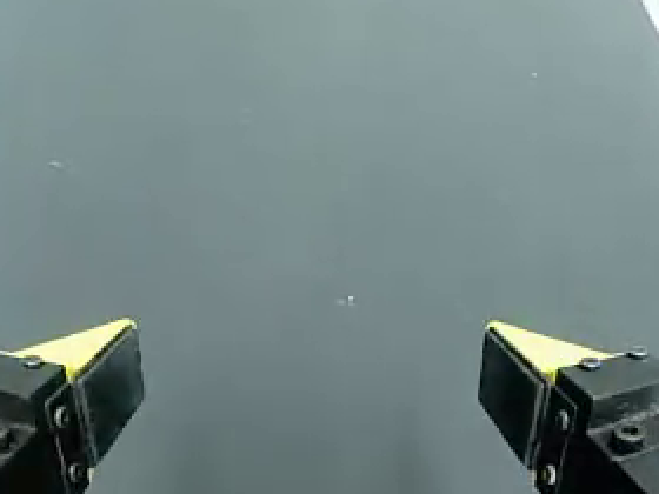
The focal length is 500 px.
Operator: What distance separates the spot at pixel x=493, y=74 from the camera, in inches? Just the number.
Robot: 12.9
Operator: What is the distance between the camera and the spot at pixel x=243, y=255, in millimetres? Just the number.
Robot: 280
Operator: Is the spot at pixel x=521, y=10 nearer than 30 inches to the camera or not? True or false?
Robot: true
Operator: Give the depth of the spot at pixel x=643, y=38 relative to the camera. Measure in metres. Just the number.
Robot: 0.343
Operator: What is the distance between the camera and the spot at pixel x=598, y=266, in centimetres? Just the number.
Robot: 27.1
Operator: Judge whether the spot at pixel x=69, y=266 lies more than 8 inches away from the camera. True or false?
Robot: true
